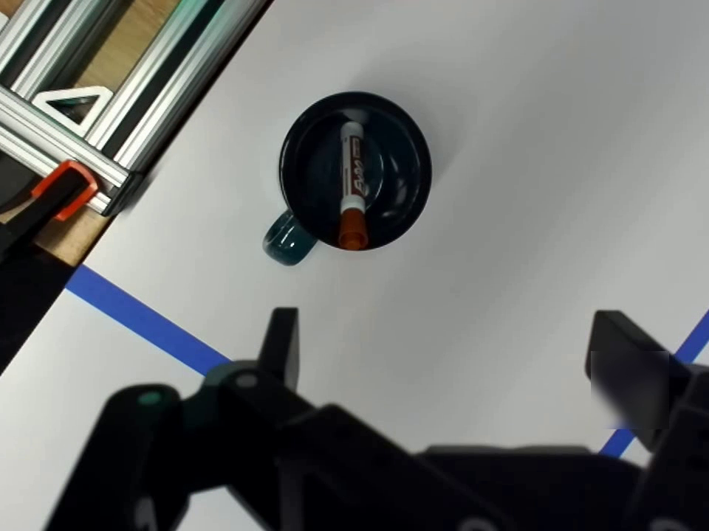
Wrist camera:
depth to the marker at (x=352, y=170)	0.381 metres.
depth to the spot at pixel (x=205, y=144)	0.421 metres.
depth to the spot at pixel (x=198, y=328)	0.443 metres.
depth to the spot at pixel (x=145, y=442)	0.093 metres.
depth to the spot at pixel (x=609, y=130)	0.491 metres.
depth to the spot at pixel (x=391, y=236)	0.371 metres.
